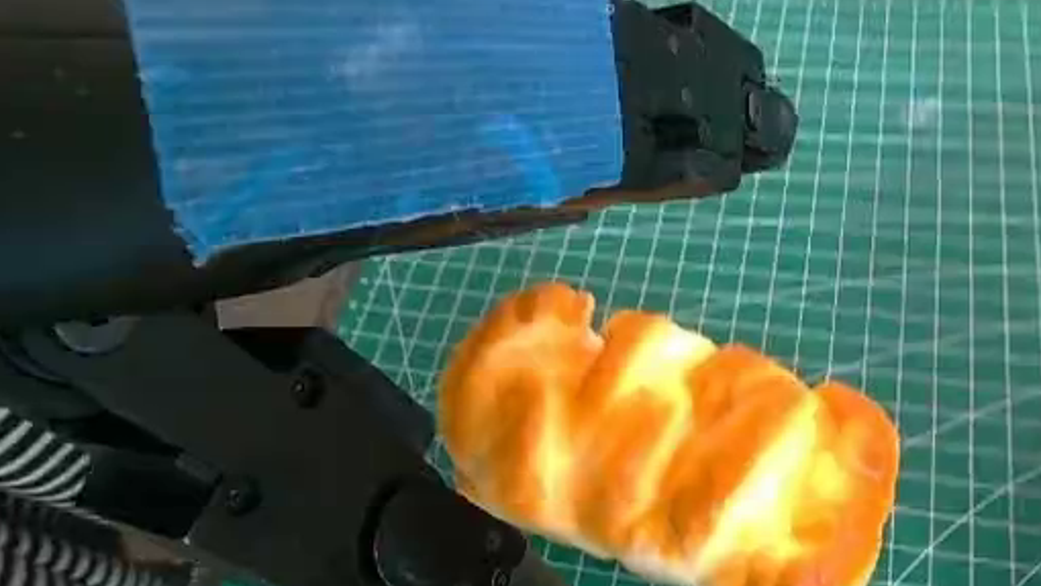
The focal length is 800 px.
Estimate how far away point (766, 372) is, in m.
0.191
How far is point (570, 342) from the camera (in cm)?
19.8
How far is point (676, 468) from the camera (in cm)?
17.8
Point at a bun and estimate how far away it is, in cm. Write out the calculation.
Location: (664, 452)
Opposite edges: (448, 368), (883, 533)
Size in pixels = √((883 − 448)² + (533 − 368)²) = 465 px
True size ≈ 10.8 cm
Distance = focal length × true size / size in pixels = 800 × 10.8 / 465 = 18.6 cm
